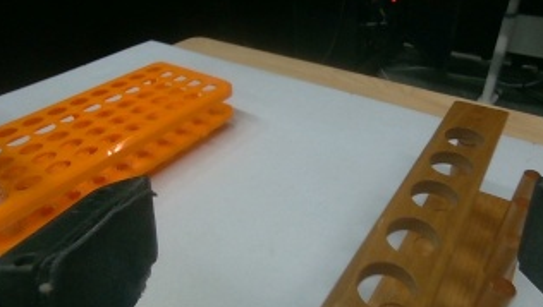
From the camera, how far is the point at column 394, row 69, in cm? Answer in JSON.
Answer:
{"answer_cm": 199.0}
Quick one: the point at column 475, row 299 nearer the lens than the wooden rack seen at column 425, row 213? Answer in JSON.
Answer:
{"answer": false}
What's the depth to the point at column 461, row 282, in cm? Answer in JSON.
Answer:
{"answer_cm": 21.2}
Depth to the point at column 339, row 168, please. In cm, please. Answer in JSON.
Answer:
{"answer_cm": 33.7}
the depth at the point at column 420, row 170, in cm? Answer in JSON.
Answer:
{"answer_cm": 19.2}
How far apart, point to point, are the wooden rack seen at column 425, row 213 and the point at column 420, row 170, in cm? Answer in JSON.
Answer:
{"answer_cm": 3.4}
